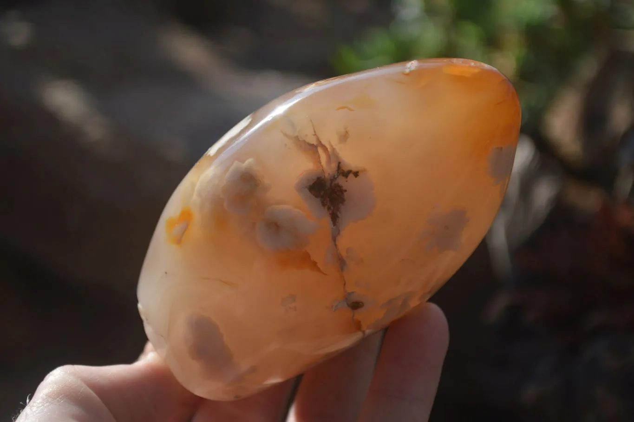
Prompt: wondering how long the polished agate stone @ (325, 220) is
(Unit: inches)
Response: around 4.7 inches

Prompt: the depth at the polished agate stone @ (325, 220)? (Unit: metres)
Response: around 0.237 metres

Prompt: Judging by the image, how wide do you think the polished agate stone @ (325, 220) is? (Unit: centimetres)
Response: around 6.8 centimetres

